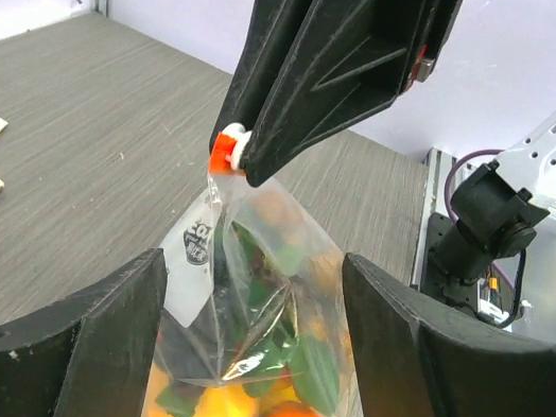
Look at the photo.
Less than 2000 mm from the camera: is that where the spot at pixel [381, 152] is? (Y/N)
Y

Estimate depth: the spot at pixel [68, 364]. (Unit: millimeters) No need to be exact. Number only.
71

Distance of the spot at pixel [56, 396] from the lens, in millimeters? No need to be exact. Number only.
67

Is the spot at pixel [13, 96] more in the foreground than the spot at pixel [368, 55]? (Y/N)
N

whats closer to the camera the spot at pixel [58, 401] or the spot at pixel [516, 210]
spot at pixel [58, 401]

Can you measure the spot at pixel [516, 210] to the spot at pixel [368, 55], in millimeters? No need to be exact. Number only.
359

